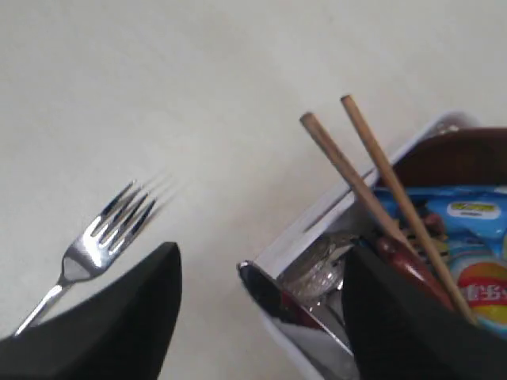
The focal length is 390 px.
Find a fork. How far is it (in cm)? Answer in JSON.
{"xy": [120, 222], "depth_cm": 23.7}
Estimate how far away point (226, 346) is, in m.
0.238
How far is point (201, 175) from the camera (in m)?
0.252
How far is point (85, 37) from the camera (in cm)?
25.4
